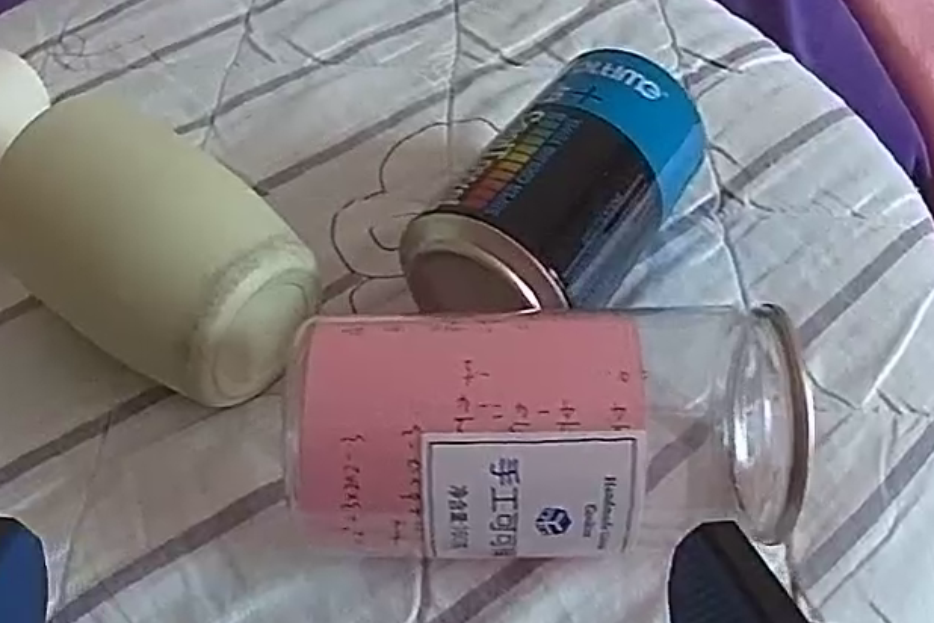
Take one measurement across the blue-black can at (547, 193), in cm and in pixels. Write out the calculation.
Physical size ≈ 6.0 cm
Endpoints: (495, 140), (627, 273)
Apparent size = sqrt((627 - 495)^2 + (273 - 140)^2) = 187 px
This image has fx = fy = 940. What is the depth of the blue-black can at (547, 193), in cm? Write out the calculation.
Distance = focal length * physical size / apparent size = 940 * 6.0 / 187 = 30.2 cm
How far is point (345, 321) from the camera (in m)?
0.250
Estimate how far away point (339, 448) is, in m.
0.228
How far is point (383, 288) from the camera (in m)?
0.339
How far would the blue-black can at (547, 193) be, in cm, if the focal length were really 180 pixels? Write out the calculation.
Distance = focal length * physical size / apparent size = 180 * 6.0 / 187 = 5.8 cm
